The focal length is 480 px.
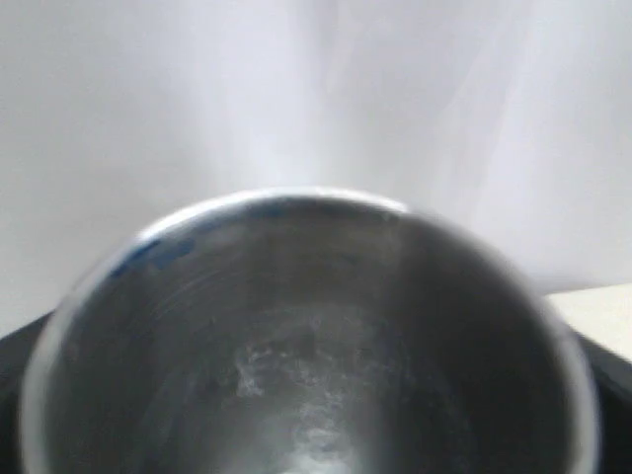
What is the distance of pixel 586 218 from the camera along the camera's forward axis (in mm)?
266

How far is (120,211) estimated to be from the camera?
0.640ft

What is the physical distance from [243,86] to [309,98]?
2.6cm

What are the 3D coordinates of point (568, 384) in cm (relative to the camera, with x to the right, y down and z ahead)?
(4.5, 3.0, 8.8)

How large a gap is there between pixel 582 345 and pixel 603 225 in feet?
0.71

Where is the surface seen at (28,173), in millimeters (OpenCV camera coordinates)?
(-104, -15, 178)

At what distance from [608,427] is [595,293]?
0.24 metres

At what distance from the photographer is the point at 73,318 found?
0.313 feet

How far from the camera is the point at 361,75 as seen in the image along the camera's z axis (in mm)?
189

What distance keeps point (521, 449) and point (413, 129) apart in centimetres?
13.7

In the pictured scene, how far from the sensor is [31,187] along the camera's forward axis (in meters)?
0.18

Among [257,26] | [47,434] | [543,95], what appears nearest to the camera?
[47,434]

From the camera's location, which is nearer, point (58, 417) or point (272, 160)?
point (58, 417)

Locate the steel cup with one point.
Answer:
[316, 346]

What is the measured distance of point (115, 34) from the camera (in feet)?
0.53

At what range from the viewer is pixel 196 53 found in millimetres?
170

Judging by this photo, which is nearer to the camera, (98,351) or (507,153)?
(98,351)

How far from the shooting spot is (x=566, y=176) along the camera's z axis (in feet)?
0.80
